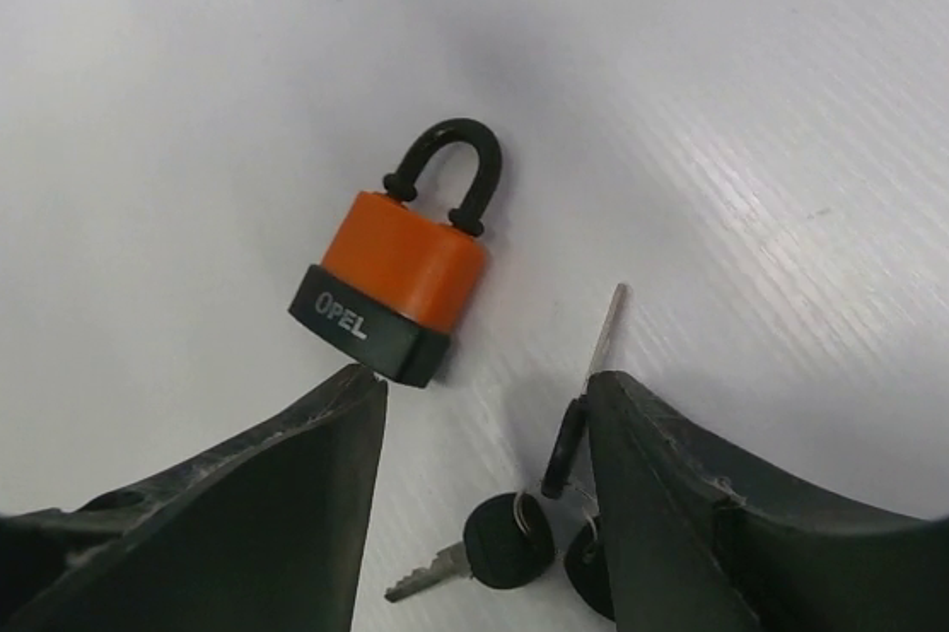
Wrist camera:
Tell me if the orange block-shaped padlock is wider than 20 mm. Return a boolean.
true
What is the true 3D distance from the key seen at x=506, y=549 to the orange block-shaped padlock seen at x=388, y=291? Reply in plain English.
The orange block-shaped padlock seen at x=388, y=291 lies at a distance from the key seen at x=506, y=549 of about 72 mm.
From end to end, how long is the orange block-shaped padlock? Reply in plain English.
The length of the orange block-shaped padlock is about 72 mm.
